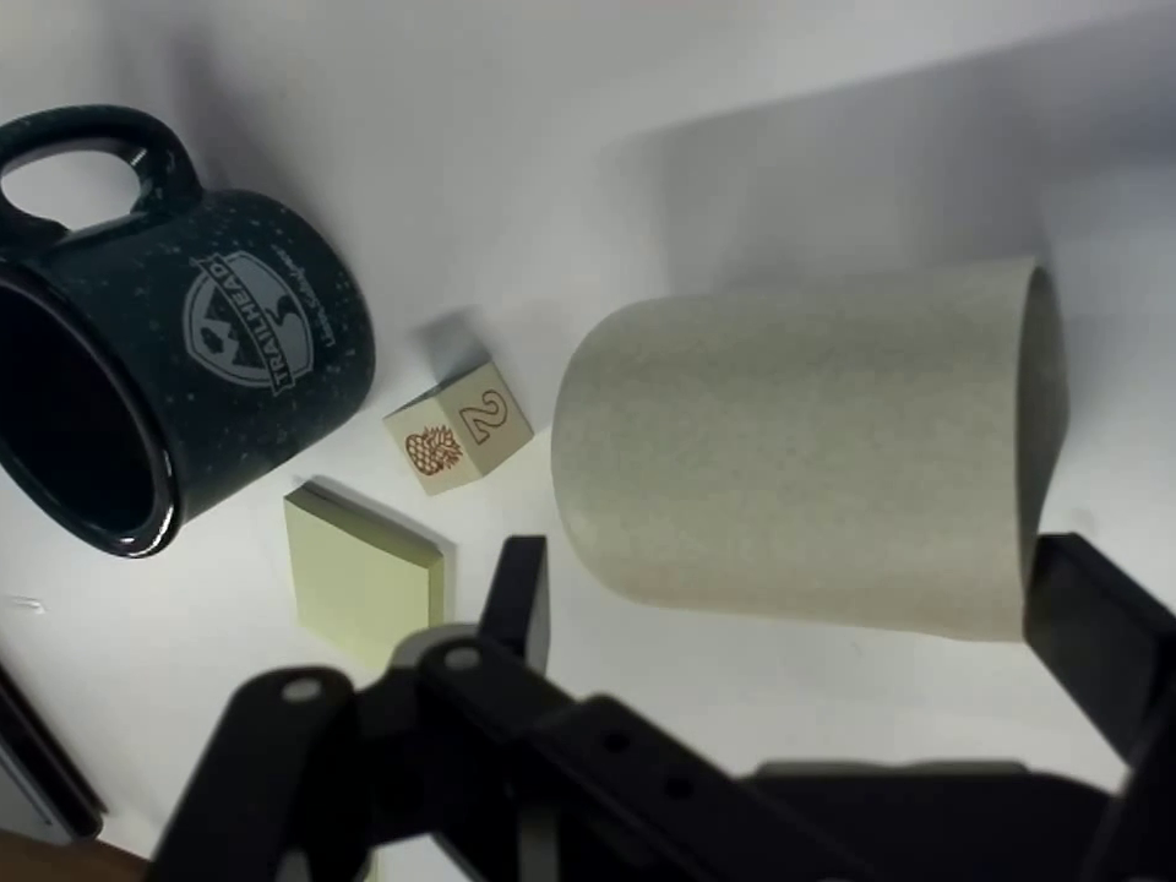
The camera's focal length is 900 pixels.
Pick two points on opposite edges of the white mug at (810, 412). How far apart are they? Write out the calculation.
Physical span ≈ 7.1 cm
Edge pixels: (787, 618), (825, 279)
Span in the image = √((825 - 787)² + (618 - 279)²) = 341 px
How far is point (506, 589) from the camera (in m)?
0.134
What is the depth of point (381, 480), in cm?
36.1
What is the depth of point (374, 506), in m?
0.372
